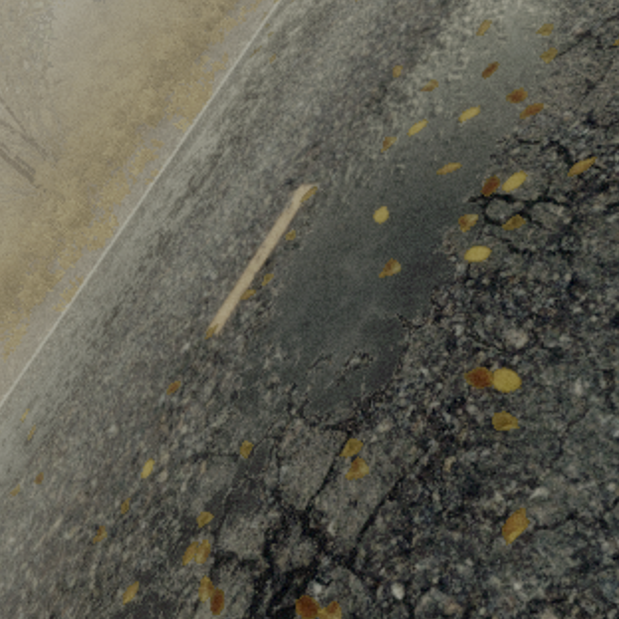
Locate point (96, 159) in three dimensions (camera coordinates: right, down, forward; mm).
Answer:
(-3609, -2503, 10256)

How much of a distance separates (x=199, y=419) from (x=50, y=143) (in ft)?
36.3

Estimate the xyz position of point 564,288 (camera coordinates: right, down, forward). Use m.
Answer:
(1.24, -0.10, 3.47)

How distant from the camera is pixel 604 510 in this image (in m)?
2.77

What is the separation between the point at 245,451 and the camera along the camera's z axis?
407 cm

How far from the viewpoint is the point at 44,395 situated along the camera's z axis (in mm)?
6623

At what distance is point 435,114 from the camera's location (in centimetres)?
496

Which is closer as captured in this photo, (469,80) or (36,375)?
(469,80)

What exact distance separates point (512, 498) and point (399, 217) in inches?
84.4

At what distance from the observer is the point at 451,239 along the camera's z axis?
4119 mm

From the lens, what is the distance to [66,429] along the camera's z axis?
5.78 m

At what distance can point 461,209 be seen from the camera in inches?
166

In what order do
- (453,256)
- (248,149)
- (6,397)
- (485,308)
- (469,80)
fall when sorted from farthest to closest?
(6,397) > (248,149) > (469,80) > (453,256) > (485,308)

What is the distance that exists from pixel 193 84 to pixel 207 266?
16.5 feet

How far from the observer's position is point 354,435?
367cm

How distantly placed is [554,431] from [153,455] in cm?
282

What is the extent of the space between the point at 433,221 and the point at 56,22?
28.7 meters

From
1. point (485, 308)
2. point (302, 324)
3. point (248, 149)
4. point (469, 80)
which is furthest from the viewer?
point (248, 149)

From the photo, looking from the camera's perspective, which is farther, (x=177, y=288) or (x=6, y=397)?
(x=6, y=397)

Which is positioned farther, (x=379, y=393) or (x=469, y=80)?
(x=469, y=80)

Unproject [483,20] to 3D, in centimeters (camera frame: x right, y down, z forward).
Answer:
(128, -222, 529)

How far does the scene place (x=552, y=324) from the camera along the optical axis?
11.1 feet

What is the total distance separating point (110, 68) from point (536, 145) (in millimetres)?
12983
